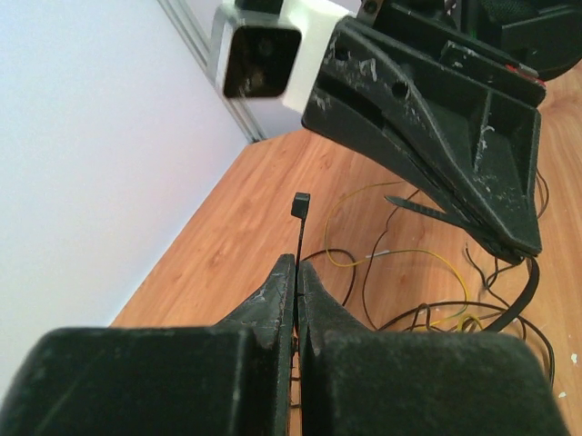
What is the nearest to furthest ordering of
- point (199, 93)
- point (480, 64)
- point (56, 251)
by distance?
1. point (480, 64)
2. point (56, 251)
3. point (199, 93)

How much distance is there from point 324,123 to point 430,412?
0.17 meters

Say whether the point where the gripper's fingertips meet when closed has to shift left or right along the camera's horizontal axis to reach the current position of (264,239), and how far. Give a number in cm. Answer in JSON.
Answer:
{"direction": "left", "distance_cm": 4.6}

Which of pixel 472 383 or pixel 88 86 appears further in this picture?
pixel 88 86

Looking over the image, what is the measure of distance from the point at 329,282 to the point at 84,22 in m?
0.59

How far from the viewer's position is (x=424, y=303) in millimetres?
309

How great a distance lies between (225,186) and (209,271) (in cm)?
25.1

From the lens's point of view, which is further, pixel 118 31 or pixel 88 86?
pixel 118 31

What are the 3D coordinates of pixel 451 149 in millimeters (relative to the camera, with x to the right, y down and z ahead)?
(60, -28, 137)

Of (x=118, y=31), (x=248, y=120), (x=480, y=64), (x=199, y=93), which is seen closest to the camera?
(x=480, y=64)

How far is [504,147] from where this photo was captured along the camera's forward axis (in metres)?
0.16

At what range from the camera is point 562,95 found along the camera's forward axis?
0.42m

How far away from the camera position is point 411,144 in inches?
6.06

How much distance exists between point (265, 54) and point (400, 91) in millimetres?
76

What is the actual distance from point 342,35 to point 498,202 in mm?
96

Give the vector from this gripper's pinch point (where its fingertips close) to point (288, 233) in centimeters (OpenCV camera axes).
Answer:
(-1.0, -0.1, 34.2)

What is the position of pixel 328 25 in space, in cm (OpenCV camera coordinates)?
(1.6, -10.0, 18.1)

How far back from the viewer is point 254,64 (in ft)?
0.61

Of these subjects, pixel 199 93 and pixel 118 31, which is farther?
pixel 199 93

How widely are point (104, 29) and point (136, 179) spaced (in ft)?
0.87

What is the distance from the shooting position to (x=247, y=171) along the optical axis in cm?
72.7

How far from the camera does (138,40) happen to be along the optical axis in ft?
2.19

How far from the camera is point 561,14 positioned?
0.641ft

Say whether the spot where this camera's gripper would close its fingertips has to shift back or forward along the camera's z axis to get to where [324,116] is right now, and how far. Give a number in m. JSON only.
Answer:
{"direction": "forward", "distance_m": 0.033}

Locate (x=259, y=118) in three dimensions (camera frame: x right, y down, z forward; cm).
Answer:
(-9.1, -25.3, 87.2)

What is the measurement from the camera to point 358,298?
0.35 m

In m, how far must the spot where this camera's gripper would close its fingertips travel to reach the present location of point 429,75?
0.10
